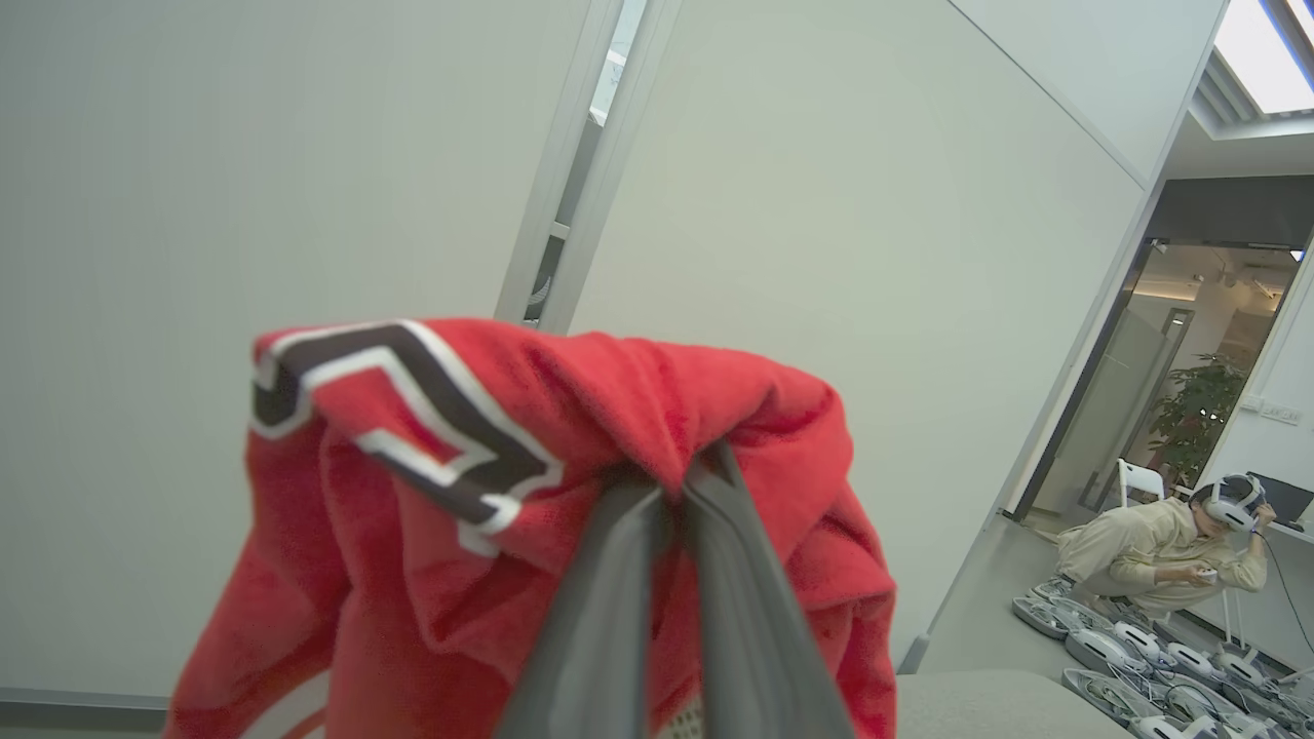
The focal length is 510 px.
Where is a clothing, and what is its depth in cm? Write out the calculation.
Location: (1143, 537)
Edges: (1150, 504), (1169, 611)
Size in the image = √((1169 − 1150)² + (611 − 504)²) = 109 px
True size ≈ 43.5 cm
Depth = focal length × true size / size in the image = 510 × 43.5 / 109 = 203.5 cm
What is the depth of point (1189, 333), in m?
3.406
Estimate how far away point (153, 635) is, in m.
0.584
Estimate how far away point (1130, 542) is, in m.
2.001
